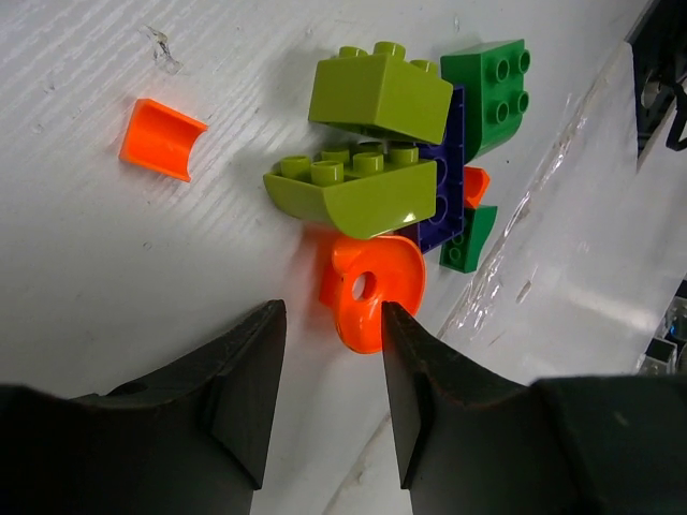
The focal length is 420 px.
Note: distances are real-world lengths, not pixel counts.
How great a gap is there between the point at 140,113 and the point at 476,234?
148 millimetres

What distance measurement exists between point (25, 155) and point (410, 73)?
99 mm

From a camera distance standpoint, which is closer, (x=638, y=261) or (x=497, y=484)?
(x=497, y=484)

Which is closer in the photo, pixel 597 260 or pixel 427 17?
pixel 427 17

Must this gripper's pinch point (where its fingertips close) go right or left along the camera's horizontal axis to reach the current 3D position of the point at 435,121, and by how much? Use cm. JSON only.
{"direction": "right", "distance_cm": 3.4}

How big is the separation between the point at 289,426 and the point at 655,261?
0.520 m

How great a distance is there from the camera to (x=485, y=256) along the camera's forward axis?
23.7 centimetres

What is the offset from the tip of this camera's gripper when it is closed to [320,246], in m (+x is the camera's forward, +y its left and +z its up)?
(0.007, 0.004, 0.023)

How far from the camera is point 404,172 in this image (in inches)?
5.08

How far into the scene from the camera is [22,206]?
0.095 meters

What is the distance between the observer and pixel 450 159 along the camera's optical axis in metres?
0.177

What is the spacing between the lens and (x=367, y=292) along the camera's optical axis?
0.557 ft

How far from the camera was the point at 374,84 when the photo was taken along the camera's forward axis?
0.380ft

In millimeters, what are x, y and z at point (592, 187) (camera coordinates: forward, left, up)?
(307, -181, 56)

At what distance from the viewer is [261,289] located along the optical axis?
0.473 feet

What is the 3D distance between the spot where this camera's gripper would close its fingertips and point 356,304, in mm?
17

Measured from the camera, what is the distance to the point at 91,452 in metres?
0.044

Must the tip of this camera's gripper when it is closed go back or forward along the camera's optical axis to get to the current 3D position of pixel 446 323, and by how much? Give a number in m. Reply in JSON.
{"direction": "forward", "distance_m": 0.080}

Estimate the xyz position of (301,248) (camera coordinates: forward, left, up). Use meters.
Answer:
(0.150, 0.016, 0.005)

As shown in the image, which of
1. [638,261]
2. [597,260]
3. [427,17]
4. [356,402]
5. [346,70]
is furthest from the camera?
[638,261]

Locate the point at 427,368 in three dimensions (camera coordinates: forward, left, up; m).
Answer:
(0.084, -0.016, -0.021)

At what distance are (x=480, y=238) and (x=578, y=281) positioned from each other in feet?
0.623

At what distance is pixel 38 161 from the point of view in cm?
9.4

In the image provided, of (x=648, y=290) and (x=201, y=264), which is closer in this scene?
(x=201, y=264)

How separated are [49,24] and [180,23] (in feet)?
0.094

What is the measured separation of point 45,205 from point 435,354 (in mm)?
97

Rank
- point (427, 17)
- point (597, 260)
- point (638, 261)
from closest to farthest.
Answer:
point (427, 17) → point (597, 260) → point (638, 261)
